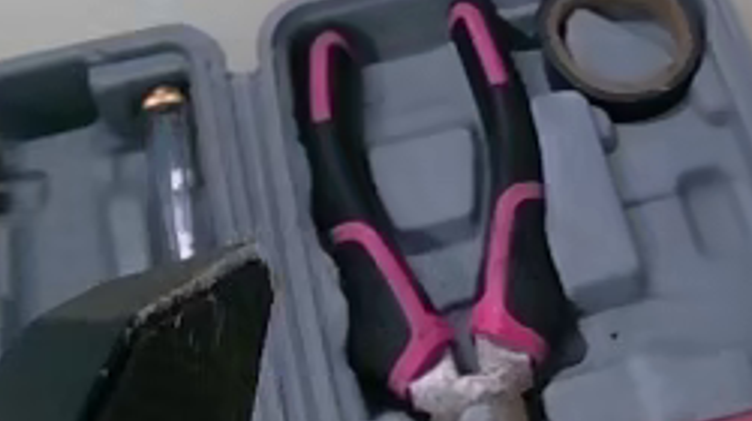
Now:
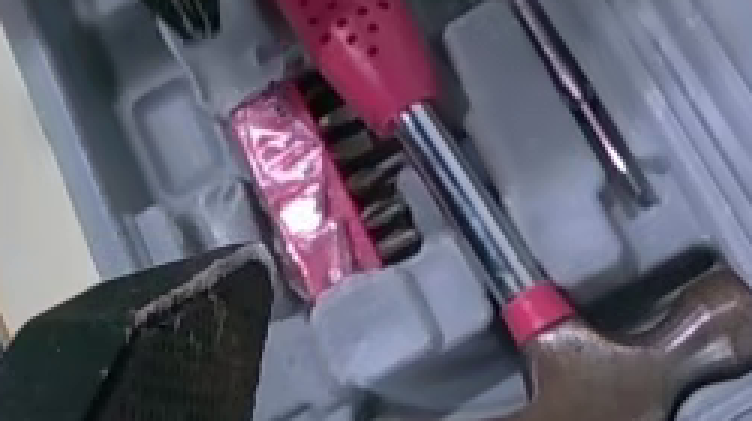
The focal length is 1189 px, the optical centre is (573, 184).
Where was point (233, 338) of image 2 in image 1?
on the gripper
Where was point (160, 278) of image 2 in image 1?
on the gripper
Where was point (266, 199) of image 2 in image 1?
out of view
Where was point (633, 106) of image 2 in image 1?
out of view
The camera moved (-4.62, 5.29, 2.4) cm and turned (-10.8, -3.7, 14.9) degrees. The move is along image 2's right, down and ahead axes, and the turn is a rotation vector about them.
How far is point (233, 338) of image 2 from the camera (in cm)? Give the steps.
In image 1: it moves with the camera, so can't triangulate
Estimated depth: about 9.4 cm
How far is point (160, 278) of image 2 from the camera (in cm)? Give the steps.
In image 1: it moves with the camera, so can't triangulate
Estimated depth: about 9.0 cm
